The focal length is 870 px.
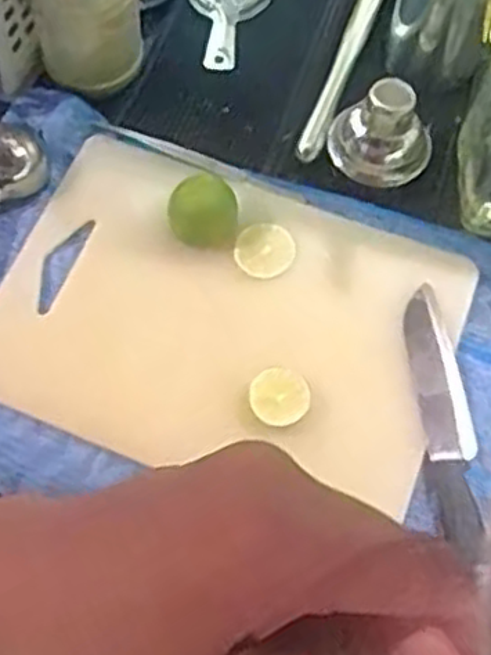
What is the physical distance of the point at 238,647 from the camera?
0.713ft

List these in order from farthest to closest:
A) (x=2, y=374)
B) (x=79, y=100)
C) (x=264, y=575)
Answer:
(x=79, y=100) → (x=2, y=374) → (x=264, y=575)

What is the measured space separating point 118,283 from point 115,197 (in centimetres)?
7.4

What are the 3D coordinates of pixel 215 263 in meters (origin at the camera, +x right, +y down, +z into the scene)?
(-0.024, -0.051, 0.696)

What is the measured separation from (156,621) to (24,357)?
0.491 metres

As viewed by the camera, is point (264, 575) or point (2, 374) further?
point (2, 374)

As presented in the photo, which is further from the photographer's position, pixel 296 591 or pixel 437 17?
pixel 437 17

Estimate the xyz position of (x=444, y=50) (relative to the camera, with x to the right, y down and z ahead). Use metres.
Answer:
(0.175, -0.243, 0.760)

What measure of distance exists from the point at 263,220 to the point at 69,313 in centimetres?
17.4

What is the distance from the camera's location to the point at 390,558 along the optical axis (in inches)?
8.28

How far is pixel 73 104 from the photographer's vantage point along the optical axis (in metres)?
0.757

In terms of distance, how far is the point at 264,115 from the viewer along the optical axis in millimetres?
765

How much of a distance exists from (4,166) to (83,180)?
6.6cm

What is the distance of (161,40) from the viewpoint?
799 mm

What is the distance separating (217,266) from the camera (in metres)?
0.695

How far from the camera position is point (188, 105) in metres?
0.771

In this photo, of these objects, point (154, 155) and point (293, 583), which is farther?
point (154, 155)

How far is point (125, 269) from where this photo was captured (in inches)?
27.51

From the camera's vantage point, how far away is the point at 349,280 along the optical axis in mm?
705

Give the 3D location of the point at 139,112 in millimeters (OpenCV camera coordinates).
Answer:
(-95, -192, 766)

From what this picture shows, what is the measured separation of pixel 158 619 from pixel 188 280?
0.495m

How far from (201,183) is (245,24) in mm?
214

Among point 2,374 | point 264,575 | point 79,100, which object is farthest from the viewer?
point 79,100
